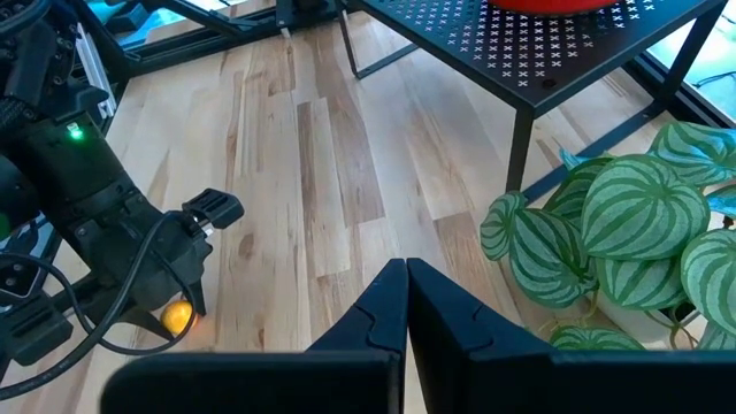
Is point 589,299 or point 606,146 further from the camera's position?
point 606,146

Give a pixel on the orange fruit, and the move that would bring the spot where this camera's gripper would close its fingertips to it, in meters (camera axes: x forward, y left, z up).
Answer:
(176, 316), offset (0.225, 0.190, -0.080)

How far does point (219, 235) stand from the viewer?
0.419 metres

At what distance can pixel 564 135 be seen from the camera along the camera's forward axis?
1.337 ft

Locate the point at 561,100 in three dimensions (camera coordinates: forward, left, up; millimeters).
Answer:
(259, -129, 74)

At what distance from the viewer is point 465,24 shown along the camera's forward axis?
0.323 m

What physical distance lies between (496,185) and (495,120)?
9.9cm

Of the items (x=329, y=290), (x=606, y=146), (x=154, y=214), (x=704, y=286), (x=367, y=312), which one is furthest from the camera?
(x=606, y=146)

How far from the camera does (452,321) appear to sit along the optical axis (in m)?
0.068

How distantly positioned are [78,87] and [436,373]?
296 mm

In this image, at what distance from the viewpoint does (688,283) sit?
0.182 m

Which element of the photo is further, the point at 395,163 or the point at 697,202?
the point at 395,163

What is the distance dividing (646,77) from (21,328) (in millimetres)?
612

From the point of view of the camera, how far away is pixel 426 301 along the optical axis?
79 mm

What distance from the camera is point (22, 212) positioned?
0.220m

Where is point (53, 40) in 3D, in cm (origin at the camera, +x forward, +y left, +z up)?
(22.2, 19.3, 10.0)

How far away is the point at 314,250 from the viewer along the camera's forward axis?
1.255ft

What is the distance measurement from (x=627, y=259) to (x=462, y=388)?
188 mm
